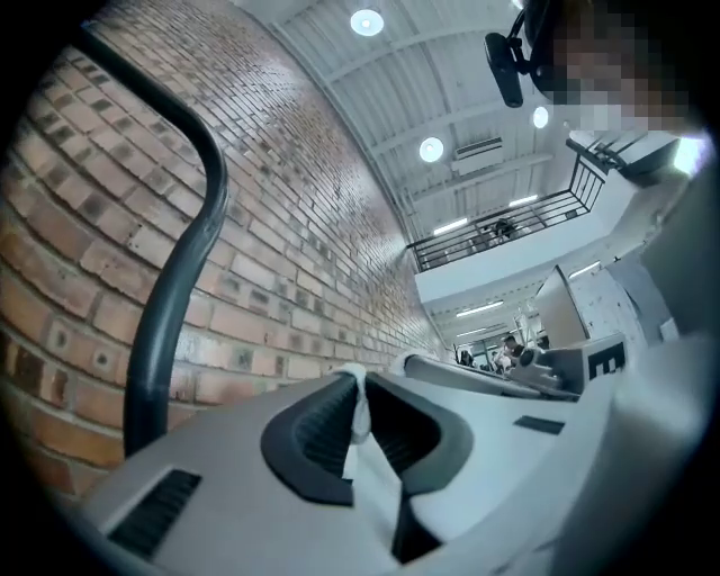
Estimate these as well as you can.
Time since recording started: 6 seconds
Query: Next: the point at pixel (360, 417) or the spot at pixel (262, 217), which is closer to the camera?
Result: point at pixel (360, 417)
Query: From the camera, how far is the spot at pixel (412, 233) in feet? Just the number.
Result: 17
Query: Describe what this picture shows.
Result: A fisheye view from close to a grey machine with a dark recessed holder and a curved bar, inside a large room that looks like a gym, with an upper level behind a railing and round ceiling lights.
Query: Need depth of the spot at pixel (473, 228) from the camera. Report lengths in feet. Just the number.
Result: 11
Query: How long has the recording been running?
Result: 6 seconds
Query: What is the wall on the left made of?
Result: Bricks
Query: What distance separates the spot at pixel (333, 264) from the camera in feet? Just the number.
Result: 2
